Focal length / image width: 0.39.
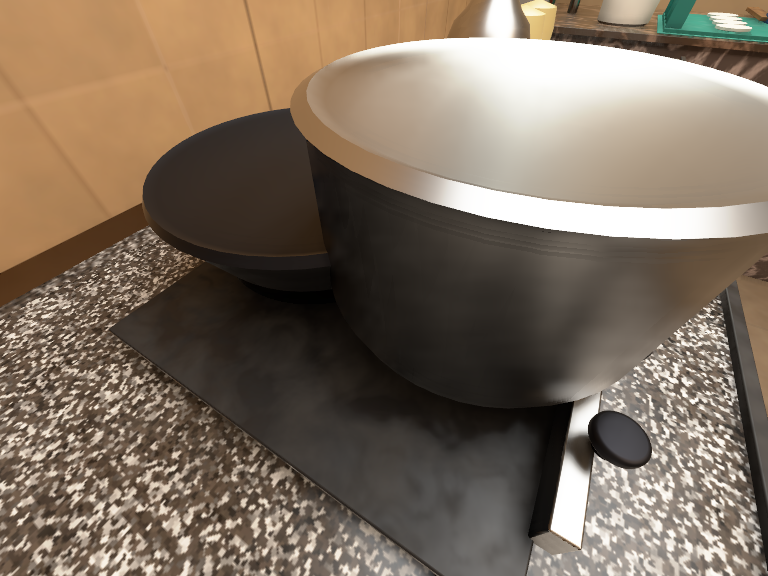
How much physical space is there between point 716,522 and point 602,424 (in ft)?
0.512

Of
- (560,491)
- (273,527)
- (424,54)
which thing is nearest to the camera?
(560,491)

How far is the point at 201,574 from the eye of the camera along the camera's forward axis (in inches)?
9.16

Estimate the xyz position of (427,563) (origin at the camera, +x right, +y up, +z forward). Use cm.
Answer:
(2.9, -18.5, 21.4)

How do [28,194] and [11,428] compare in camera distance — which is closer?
[11,428]

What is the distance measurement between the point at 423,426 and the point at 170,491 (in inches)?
8.65

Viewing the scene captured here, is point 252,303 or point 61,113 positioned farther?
point 61,113

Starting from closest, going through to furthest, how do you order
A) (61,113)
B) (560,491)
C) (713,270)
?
1. (713,270)
2. (560,491)
3. (61,113)

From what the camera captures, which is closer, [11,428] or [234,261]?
[234,261]

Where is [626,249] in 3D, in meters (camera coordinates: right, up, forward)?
(0.094, 0.015, 0.124)

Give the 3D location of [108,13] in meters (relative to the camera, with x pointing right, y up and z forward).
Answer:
(-0.343, 0.342, 0.397)

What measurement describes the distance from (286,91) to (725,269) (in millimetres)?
753

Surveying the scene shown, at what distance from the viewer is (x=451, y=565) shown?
21.4 cm

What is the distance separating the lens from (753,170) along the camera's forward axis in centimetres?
14.5

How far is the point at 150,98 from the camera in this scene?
1.534ft

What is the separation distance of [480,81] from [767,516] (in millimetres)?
405

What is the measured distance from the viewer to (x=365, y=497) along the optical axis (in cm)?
24.0

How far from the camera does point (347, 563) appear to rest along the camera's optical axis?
23.7cm

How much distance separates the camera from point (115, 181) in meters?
0.469

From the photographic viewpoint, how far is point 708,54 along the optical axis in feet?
4.341

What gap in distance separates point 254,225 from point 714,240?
299 mm

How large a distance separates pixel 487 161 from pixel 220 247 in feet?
0.728

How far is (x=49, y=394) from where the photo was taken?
1.067 feet
